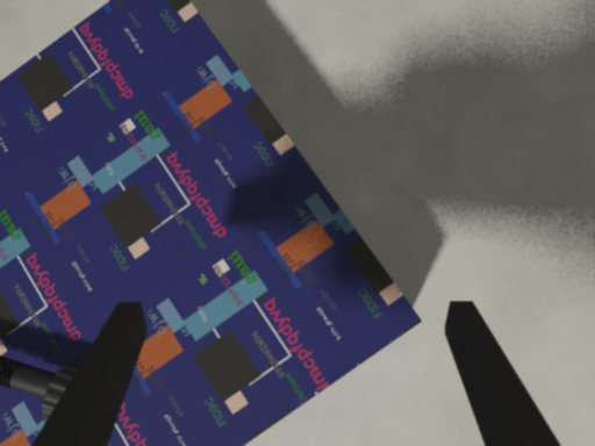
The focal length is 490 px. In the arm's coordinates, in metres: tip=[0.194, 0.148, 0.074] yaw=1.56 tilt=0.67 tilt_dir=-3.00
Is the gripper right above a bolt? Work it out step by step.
Bolt: pixel (37, 381)
Where the gripper would land, going straight down: (308, 307)
Error right in the image: about -0.080 m
Error up in the image: about -0.022 m
Image right, in the arm's axes = (cos(yaw), sin(yaw)) = (cos(1.56), sin(1.56)) = (0.011, 1.000)
Image up, in the arm's axes = (-sin(yaw), cos(yaw)) = (-1.000, 0.011)
Move = error right * image right + error up * image up = -0.080 * (0.011, 1.000) + (-0.022) * (-1.000, 0.011) = (0.021, -0.080) m
New position = tip + move = (0.194, 0.148) + (0.021, -0.080) = (0.215, 0.068) m
Length of the move = sqrt(0.021^2 + (-0.080)^2) = 0.083 m
Lined up (within 0.02 m)? 0.083 >= 0.02, so no
